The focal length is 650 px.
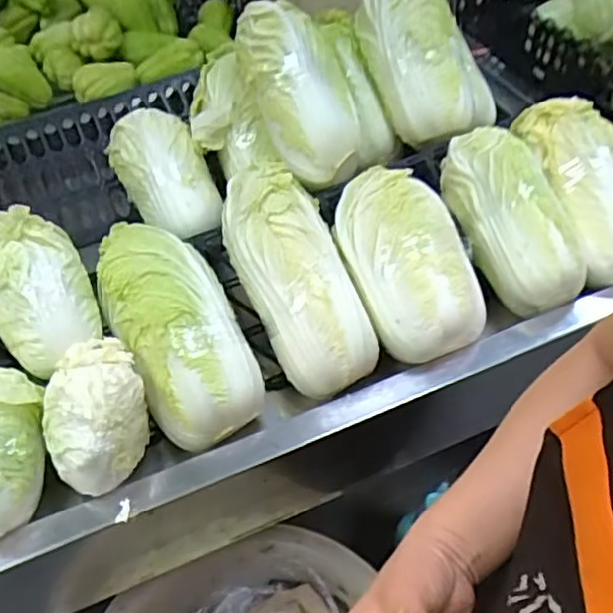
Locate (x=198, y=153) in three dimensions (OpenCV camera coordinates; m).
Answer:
(-0.133, -0.187, 0.817)

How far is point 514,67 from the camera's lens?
1007mm

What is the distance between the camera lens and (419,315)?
638 mm

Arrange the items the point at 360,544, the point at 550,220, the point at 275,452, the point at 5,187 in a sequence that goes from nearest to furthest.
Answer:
the point at 275,452 < the point at 550,220 < the point at 5,187 < the point at 360,544

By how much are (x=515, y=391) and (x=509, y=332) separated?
76mm

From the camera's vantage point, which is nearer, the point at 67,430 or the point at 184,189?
the point at 67,430

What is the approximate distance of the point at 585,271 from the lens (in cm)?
68.8

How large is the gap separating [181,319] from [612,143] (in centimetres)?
49.9

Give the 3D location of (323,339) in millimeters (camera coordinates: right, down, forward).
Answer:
(17, 33, 632)

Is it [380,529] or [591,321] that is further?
[380,529]

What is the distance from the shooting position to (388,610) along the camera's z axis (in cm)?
36.6

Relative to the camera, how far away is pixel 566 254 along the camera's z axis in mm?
677

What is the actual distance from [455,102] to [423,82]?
0.148 ft

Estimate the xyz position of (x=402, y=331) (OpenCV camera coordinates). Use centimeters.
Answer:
(9.4, 2.5, 64.7)

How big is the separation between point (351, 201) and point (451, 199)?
142 millimetres

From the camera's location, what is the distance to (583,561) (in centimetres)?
28.3

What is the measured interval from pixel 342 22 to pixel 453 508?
649 millimetres

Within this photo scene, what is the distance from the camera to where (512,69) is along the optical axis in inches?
39.60

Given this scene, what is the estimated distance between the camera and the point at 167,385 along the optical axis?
2.001ft

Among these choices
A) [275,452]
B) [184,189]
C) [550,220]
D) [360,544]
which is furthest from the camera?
[360,544]

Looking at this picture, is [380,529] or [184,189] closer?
[184,189]

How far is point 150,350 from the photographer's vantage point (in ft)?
2.022

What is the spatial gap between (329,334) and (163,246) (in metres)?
0.183
